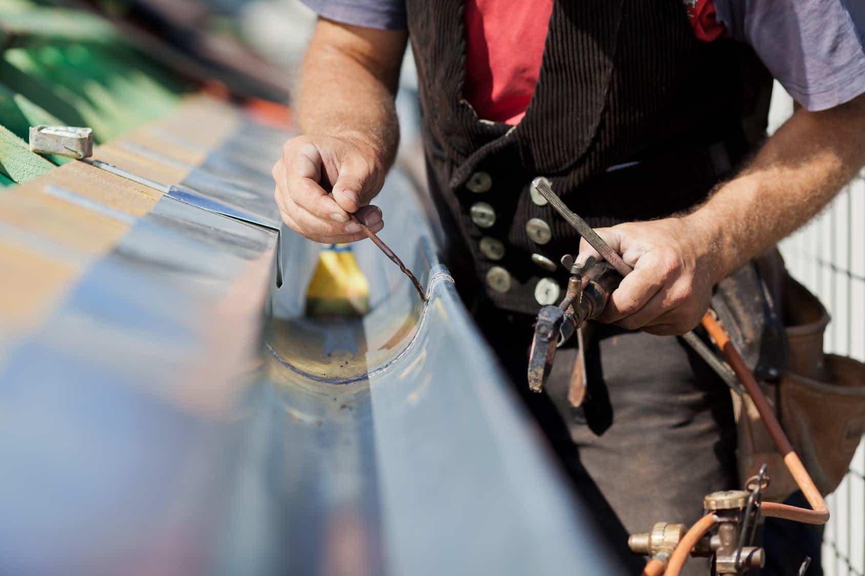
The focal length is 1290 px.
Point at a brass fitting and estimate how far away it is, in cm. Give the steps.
Location: (729, 534)
Endpoints: (721, 490), (736, 573)
Apparent size = sqrt((736 - 721)^2 + (573 - 490)^2) = 84 px
Physical size: about 7.1 cm
Distance = focal length * physical size / apparent size = 1290 * 7.1 / 84 = 109.0 cm
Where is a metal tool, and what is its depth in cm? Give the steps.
Location: (624, 272)
Endpoints: (533, 180), (742, 392)
Apparent size = sqrt((742 - 533)^2 + (392 - 180)^2) = 298 px
Physical size: about 23.7 cm
Distance = focal length * physical size / apparent size = 1290 * 23.7 / 298 = 102.6 cm
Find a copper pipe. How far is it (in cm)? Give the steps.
Location: (776, 436)
Endpoints: (706, 312), (814, 523)
Apparent size = sqrt((814 - 706)^2 + (523 - 312)^2) = 237 px
Physical size: about 22.9 cm
Distance = focal length * physical size / apparent size = 1290 * 22.9 / 237 = 124.6 cm
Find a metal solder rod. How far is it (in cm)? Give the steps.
Location: (582, 228)
Endpoints: (534, 180), (629, 273)
Apparent size = sqrt((629 - 534)^2 + (273 - 180)^2) = 133 px
Physical size: about 10.5 cm
Distance = focal length * physical size / apparent size = 1290 * 10.5 / 133 = 101.8 cm
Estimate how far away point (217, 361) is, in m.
0.93
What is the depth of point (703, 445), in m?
1.33
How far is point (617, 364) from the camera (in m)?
1.34
